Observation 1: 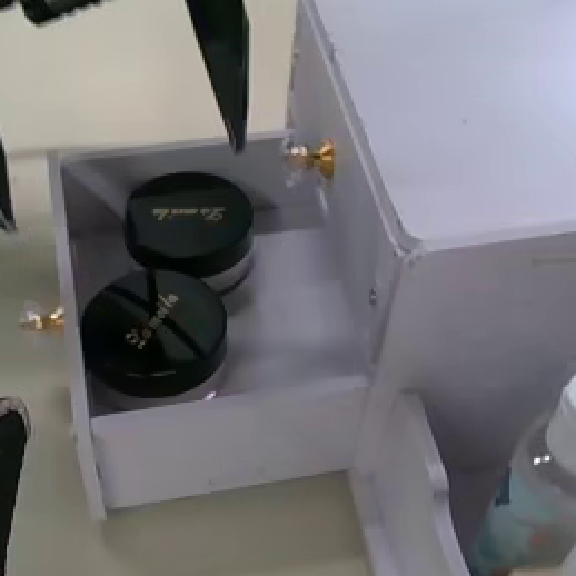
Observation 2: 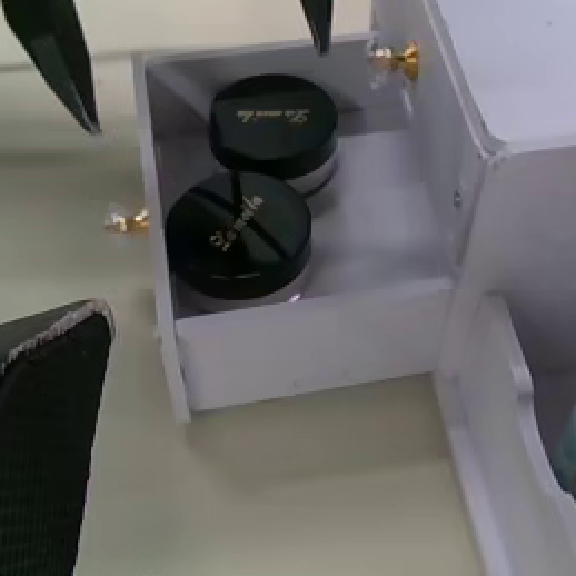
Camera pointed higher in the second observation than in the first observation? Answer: no
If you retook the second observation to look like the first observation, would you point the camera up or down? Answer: up
